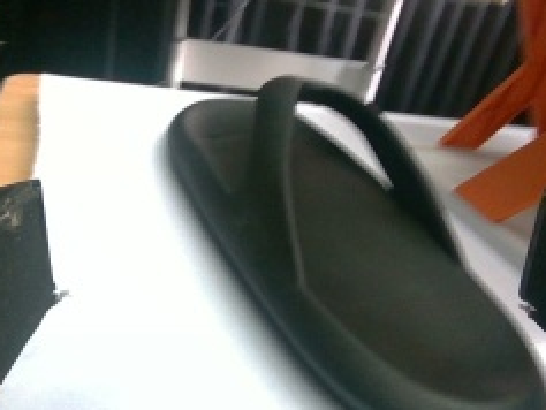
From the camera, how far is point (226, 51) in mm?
980

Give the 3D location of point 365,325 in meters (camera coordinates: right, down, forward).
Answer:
(0.032, 0.042, 0.180)

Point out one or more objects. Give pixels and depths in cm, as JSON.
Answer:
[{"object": "sandal", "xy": [351, 254], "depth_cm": 22.2}]

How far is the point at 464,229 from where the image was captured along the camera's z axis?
1.034 ft

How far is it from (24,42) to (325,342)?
3.655ft

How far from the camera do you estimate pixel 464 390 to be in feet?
0.542

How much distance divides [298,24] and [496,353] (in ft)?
3.970

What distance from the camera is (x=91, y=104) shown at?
0.365 metres

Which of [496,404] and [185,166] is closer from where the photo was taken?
[496,404]

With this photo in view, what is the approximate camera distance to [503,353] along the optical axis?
18.8 cm

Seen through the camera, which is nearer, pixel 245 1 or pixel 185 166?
pixel 185 166

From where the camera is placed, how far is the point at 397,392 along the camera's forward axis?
0.524ft

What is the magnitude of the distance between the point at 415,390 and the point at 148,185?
177mm

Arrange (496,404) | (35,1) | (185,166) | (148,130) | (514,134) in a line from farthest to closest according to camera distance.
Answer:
(35,1) > (514,134) > (148,130) > (185,166) > (496,404)

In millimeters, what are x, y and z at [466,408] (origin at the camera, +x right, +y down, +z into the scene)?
(59, 62, 159)

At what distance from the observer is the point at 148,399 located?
15.6 centimetres

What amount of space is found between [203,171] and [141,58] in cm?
98.7

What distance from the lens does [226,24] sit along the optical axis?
4.041ft
